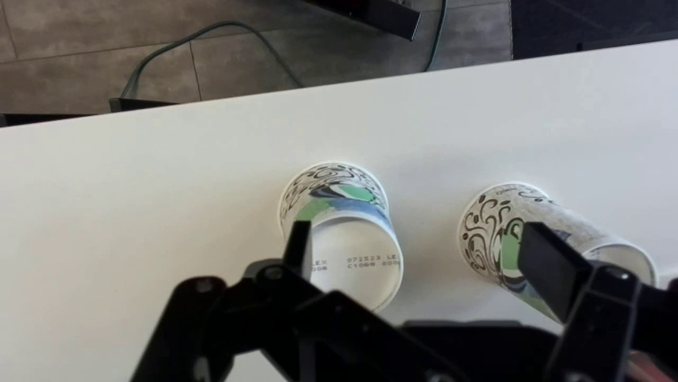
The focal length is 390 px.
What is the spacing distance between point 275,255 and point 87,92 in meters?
1.09

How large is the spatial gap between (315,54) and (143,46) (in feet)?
1.58

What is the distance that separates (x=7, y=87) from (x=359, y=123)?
1.25m

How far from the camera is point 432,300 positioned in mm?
335

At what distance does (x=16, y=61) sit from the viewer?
3.535 feet

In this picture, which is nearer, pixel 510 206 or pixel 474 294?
pixel 510 206

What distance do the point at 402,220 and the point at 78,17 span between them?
1189mm

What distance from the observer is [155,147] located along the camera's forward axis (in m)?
0.29

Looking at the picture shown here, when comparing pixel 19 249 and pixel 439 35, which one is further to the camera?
pixel 439 35

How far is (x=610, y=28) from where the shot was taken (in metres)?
1.14

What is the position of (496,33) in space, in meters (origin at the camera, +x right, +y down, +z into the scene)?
(0.445, -0.458, 1.121)

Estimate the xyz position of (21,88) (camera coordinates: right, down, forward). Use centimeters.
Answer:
(-89.8, -29.0, 109.1)

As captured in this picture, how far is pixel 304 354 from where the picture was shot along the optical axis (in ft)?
0.32

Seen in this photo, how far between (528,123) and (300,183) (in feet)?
0.62

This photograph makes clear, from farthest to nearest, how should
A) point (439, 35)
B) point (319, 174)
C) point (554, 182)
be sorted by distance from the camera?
point (439, 35), point (554, 182), point (319, 174)

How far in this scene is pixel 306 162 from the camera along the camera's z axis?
0.997 feet

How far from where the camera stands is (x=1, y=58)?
1.07 meters

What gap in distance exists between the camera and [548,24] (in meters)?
1.13

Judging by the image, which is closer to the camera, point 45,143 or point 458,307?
point 45,143

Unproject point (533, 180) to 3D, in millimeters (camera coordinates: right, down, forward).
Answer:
(158, -10, 320)

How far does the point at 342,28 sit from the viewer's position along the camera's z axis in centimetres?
109.5

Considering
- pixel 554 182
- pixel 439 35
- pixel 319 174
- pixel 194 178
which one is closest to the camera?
pixel 319 174

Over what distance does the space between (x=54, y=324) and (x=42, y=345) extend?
2.1 cm
